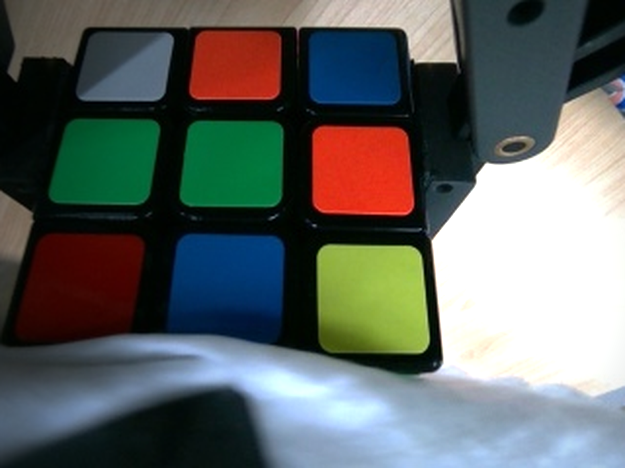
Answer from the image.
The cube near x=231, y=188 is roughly 0.016 metres across.
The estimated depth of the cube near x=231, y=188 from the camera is 0.068 metres.
